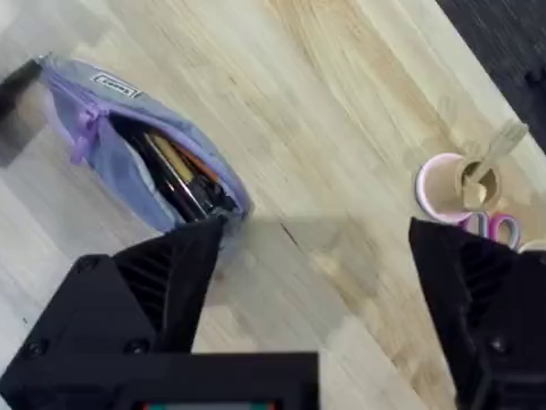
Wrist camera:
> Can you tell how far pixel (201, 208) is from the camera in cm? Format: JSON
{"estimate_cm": 41.2}
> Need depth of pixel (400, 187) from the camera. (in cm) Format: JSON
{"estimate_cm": 46.9}
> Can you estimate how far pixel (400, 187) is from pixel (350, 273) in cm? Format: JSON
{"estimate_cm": 11.5}
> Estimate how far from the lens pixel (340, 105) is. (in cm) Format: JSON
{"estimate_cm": 46.5}
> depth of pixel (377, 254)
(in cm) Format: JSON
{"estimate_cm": 46.2}
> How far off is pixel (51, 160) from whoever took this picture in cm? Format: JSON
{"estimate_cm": 42.9}
